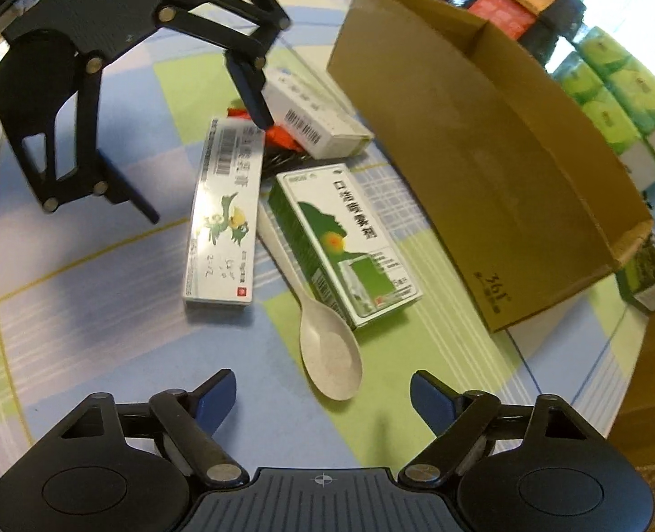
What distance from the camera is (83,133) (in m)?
0.113

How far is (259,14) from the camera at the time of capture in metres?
0.134

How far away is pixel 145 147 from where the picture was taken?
0.749ft

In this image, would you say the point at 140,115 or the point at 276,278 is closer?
the point at 276,278

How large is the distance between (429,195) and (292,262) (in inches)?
5.26

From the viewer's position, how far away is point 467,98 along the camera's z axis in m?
0.206

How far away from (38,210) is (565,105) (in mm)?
521

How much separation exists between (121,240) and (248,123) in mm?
112

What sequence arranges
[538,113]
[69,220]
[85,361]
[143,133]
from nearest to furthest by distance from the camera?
[85,361]
[69,220]
[143,133]
[538,113]

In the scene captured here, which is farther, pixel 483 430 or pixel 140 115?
pixel 140 115

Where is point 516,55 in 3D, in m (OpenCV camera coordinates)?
(0.238, -0.273, 0.320)

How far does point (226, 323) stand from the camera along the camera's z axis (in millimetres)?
192

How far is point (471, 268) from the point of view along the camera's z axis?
0.254 meters

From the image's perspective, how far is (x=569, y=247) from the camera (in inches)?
6.77

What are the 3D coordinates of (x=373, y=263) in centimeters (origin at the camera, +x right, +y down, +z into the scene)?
(2.8, -0.1, 20.7)

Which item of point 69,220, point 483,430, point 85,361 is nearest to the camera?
point 483,430

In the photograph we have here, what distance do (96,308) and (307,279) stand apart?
13.5 centimetres

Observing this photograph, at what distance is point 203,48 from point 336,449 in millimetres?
411

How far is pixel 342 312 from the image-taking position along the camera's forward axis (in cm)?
19.3

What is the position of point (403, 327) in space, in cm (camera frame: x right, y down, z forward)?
(5.3, 4.2, 22.9)

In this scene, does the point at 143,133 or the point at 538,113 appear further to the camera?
the point at 538,113

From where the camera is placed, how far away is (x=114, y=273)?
180 millimetres

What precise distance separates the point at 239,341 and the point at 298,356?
36 millimetres
